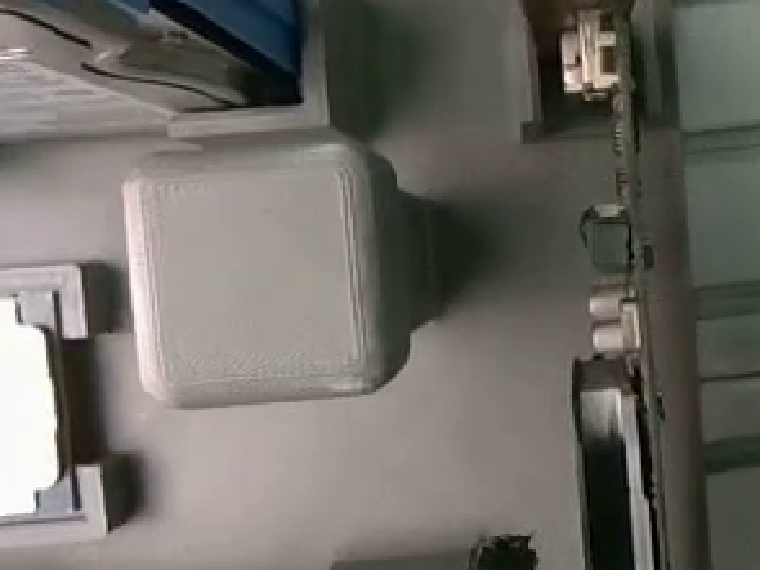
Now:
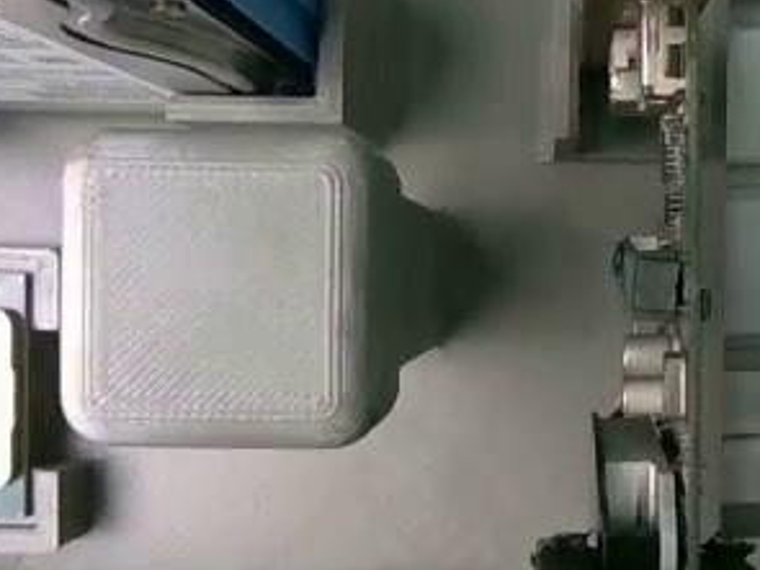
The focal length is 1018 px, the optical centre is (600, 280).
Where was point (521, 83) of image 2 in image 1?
[488, 74]
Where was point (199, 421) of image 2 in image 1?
[252, 381]
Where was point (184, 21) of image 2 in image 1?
[184, 48]
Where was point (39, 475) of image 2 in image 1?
[83, 472]
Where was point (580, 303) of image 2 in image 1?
[560, 270]
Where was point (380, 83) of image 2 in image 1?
[358, 86]
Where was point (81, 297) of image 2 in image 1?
[146, 290]
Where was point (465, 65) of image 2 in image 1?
[434, 62]
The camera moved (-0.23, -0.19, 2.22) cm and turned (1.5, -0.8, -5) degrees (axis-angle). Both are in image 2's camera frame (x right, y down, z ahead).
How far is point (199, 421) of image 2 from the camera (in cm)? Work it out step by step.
Same point in image 1: (252, 381)
Lens distortion: small
Without the rotation = (252, 381) rotated by (-1.5, 0.8, 5) degrees = (258, 377)
Parallax in x = 258 - 199 = 59 px
Pixels from centre = 258 - 600 = -342 px
Depth = (focal length * move right - pixels from centre * move ahead) / parallax = (1018 * (-0.23) - (-342) * 2.22) / 59 = (-234.14 - (-759.24)) / 59 = 525.1 / 59 = 8.9 cm
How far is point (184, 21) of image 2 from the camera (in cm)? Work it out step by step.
Same point in image 1: (184, 48)
Lens distortion: small
Without the rotation = (184, 48) rotated by (-1.5, 0.8, 5) degrees = (223, 43)
Parallax in x = 223 - 184 = 39 px
Pixels from centre = 223 - 600 = -377 px
Depth = (focal length * move right - pixels from centre * move ahead) / parallax = (1018 * (-0.23) - (-377) * 2.22) / 39 = (-234.14 - (-836.94)) / 39 = 602.8 / 39 = 15.5 cm
